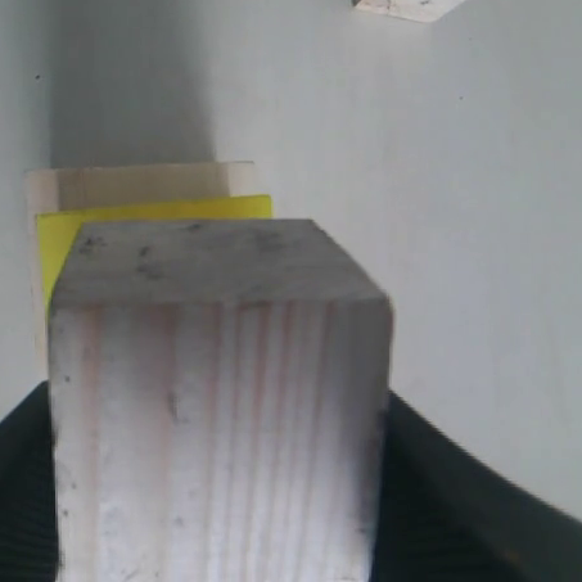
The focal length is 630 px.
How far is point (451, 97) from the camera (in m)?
0.316
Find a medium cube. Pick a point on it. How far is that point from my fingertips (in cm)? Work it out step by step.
Where the fingertips would meet: pixel (208, 426), depth ≈ 12.0 cm
Medium cube: pixel (222, 401), depth ≈ 8.4 cm
Ahead = object depth − fingertip depth = 8.4 − 12.0 = -3.6 cm
Right of the fingertips ≈ 0.2 cm
Down from the fingertips ≈ -1.3 cm
Straight-line distance = √(ahead² + right² + down²) = √((-3.6)² + 0.2² + (-1.3)²) = 3.8 cm
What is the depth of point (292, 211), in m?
0.309
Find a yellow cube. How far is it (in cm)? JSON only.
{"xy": [59, 240], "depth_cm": 15.8}
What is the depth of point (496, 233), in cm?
32.0
